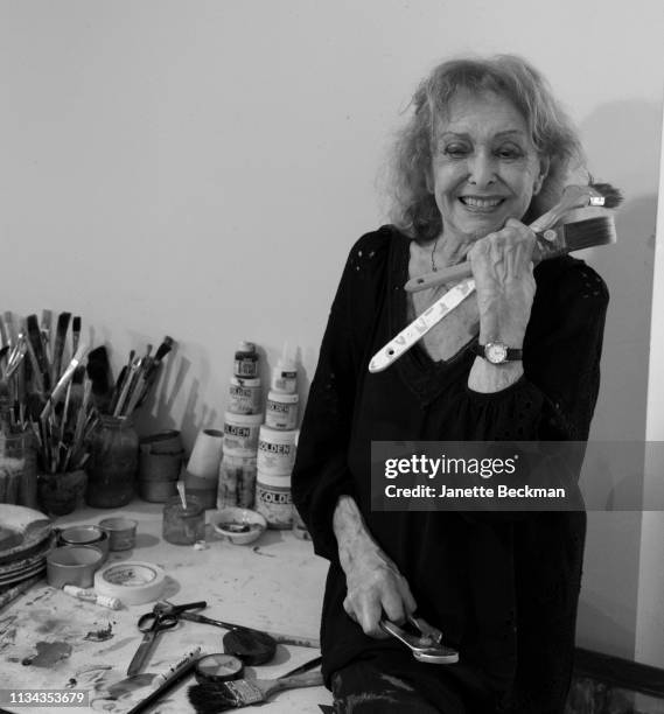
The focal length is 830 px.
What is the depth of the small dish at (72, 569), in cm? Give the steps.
Opposite edges: (46, 563), (103, 563)
Real size across the line of sight ≈ 7.8 cm
Size in the image = 103 − 46 = 57 px
Distance from the camera = focal length × real size ÷ size in the image = 830 × 7.8 ÷ 57 = 113.6 cm
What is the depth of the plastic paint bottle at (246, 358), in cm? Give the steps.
Opposite edges: (246, 341), (246, 379)
Real size across the line of sight ≈ 6.3 cm
Size in the image = 379 − 341 = 38 px
Distance from the camera = focal length × real size ÷ size in the image = 830 × 6.3 ÷ 38 = 137.6 cm
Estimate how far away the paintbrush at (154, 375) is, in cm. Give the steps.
Opposite edges: (171, 337), (136, 408)
Real size across the line of sight ≈ 14.1 cm
Size in the image = √((171 − 136)² + (408 − 337)²) = 79 px
Distance from the camera = focal length × real size ÷ size in the image = 830 × 14.1 ÷ 79 = 148.1 cm
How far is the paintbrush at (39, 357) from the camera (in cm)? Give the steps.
Opposite edges: (29, 315), (49, 390)
Real size across the line of sight ≈ 13.6 cm
Size in the image = √((49 − 29)² + (390 − 315)²) = 78 px
Distance from the camera = focal length × real size ÷ size in the image = 830 × 13.6 ÷ 78 = 144.7 cm
